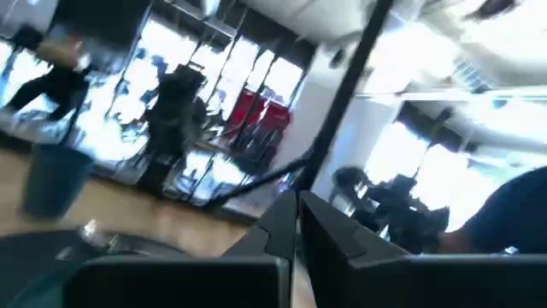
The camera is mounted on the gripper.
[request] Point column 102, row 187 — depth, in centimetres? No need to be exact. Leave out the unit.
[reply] 54
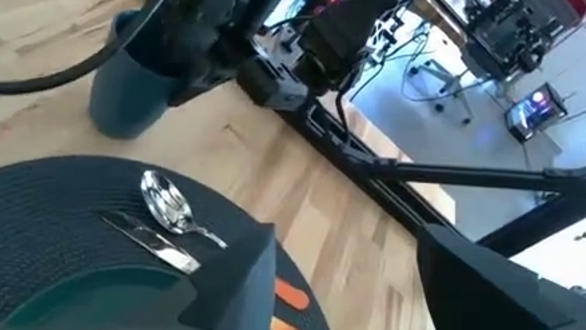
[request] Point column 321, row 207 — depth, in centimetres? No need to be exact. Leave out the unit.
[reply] 55
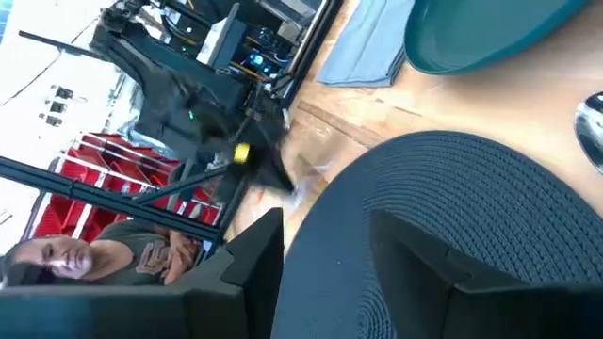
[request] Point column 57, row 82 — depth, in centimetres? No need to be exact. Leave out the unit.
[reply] 323
